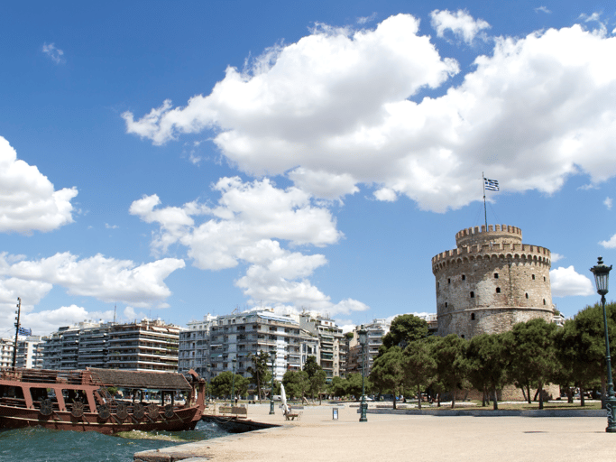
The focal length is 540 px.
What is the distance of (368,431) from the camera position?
20471 millimetres

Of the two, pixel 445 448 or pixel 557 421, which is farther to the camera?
pixel 557 421

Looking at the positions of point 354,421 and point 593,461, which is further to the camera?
point 354,421

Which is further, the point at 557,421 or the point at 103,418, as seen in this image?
the point at 103,418

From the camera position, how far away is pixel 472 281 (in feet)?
195

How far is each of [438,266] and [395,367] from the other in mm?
23843

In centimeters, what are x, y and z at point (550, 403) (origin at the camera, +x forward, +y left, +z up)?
(4450, -1977, -1408)

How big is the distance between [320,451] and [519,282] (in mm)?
50104

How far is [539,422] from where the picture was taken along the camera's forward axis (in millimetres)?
23330

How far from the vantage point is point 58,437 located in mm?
27927

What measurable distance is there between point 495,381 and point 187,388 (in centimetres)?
2101

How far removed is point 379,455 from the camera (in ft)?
40.7

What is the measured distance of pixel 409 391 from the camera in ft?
201

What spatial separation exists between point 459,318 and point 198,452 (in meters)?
51.4

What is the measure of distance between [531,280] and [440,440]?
47425mm

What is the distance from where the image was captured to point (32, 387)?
32.1 metres

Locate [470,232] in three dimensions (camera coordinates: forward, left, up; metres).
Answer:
(62.68, -18.67, -0.16)

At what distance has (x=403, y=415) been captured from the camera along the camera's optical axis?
117ft

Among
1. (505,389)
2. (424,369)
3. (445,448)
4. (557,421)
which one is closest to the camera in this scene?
(445,448)

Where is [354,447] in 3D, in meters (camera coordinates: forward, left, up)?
(14.58, -1.26, -5.80)

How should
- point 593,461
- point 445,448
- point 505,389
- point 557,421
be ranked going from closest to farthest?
point 593,461 < point 445,448 < point 557,421 < point 505,389

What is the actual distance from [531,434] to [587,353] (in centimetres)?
1539

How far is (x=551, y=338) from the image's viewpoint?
35194mm
